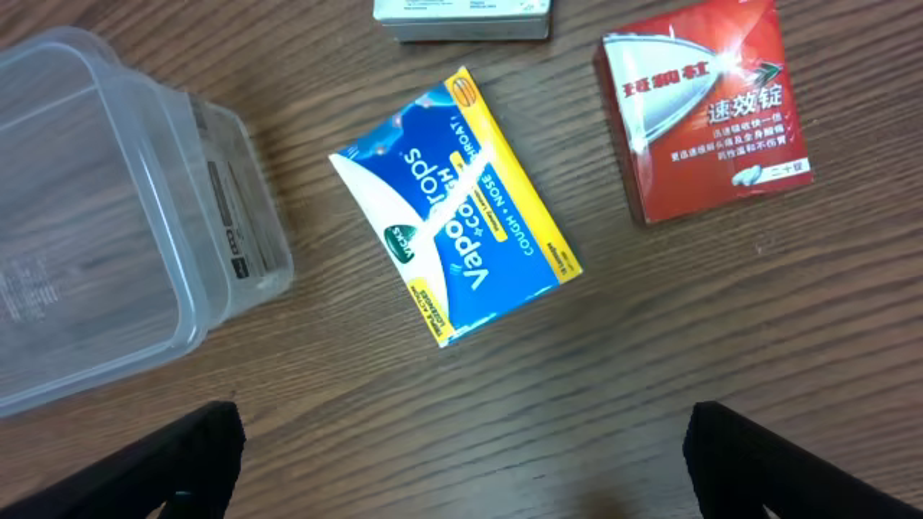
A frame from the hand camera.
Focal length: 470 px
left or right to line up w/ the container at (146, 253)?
left
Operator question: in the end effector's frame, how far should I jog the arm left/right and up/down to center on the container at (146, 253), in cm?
left by 19.8 and down by 4.8
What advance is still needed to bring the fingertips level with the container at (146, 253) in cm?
19.5
